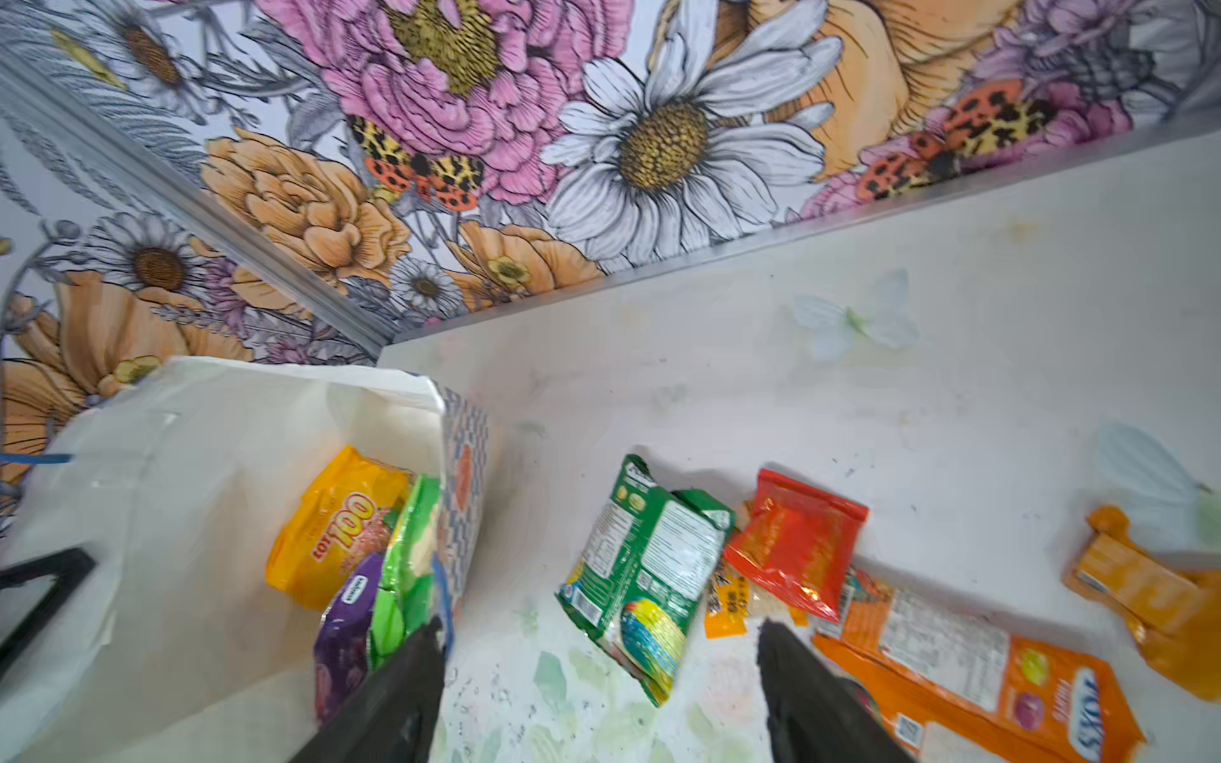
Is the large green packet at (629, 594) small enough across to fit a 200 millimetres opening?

yes

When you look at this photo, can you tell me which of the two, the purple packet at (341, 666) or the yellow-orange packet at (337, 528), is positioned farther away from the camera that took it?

the yellow-orange packet

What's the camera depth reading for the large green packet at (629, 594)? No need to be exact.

370 millimetres

